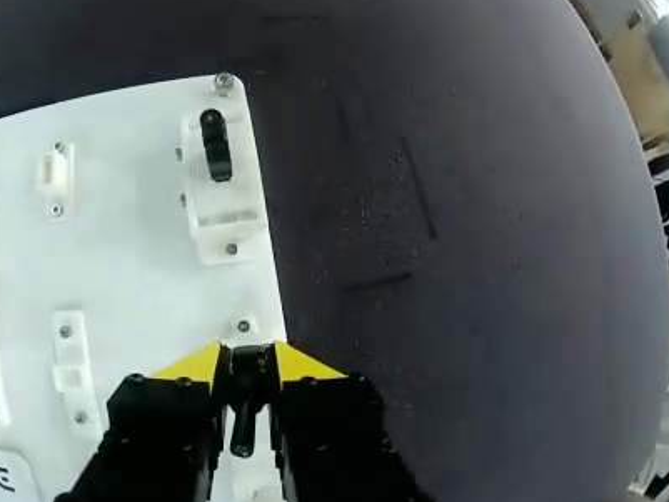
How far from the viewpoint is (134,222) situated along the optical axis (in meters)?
0.13

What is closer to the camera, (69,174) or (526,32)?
(69,174)

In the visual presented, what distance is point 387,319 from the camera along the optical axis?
16.6 centimetres

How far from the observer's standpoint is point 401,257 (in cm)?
17.3

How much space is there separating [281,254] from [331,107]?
0.08m

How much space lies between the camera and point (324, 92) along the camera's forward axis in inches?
6.88

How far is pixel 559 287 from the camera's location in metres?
0.20

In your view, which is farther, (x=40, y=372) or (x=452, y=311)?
(x=452, y=311)

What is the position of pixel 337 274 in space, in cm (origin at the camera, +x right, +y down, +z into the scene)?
(0.2, 1.1, 16.2)

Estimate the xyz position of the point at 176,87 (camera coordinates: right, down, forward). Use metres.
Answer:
(-0.074, -0.079, 0.145)

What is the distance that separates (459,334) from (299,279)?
0.09m

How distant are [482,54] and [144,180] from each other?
0.24 m

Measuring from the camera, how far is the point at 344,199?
16.9cm

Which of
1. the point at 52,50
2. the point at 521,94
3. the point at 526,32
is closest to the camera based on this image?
the point at 52,50

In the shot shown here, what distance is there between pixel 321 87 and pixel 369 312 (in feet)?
0.39

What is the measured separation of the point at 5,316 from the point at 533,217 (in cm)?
29.9

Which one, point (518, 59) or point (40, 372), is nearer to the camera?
point (40, 372)

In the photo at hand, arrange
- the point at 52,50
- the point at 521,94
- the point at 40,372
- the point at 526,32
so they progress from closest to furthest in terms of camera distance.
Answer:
the point at 40,372 < the point at 52,50 < the point at 521,94 < the point at 526,32

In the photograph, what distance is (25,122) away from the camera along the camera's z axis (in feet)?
0.39

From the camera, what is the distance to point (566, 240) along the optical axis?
0.699 ft

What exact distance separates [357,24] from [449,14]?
90mm

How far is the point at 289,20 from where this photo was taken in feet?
0.58

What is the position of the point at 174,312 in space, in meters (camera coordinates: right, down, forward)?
(-0.064, 0.026, 0.133)
